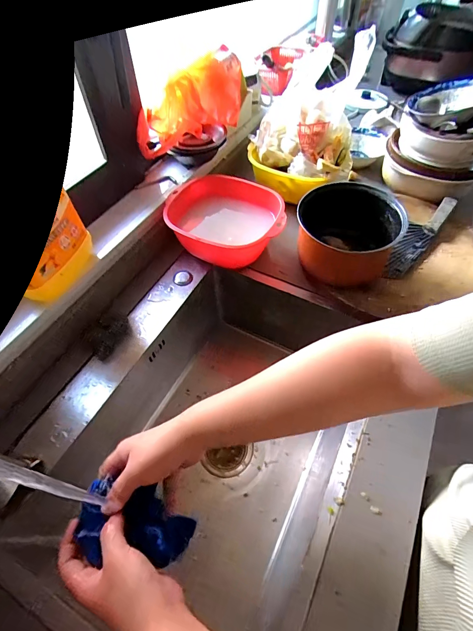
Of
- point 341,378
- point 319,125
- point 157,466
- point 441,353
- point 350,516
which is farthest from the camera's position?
point 319,125

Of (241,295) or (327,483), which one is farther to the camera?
(241,295)

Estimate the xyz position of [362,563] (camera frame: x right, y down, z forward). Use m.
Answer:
(0.153, 0.302, 0.396)

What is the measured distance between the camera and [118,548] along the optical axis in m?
0.302

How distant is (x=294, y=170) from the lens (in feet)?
2.308

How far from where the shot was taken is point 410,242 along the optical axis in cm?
64.3

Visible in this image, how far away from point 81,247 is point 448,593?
63.8 centimetres

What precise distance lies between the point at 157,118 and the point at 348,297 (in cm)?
50.3

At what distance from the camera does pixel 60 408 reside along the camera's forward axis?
510 mm

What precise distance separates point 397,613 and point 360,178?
84.4 centimetres

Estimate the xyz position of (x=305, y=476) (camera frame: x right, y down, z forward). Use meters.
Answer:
(0.132, 0.308, 0.622)

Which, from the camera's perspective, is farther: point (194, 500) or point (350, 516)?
point (194, 500)

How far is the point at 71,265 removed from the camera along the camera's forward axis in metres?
0.515

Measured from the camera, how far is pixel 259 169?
714 mm

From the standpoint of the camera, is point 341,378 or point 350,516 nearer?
point 341,378

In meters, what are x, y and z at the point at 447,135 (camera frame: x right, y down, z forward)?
(0.403, -0.345, 0.623)

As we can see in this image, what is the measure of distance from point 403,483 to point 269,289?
0.390m

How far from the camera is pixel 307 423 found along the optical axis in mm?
315

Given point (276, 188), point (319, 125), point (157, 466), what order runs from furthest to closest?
point (276, 188)
point (319, 125)
point (157, 466)

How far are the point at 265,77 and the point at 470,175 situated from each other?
1.844ft

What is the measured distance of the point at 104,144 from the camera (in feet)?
1.934

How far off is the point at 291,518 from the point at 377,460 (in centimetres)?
20.3

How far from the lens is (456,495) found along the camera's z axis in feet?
1.316
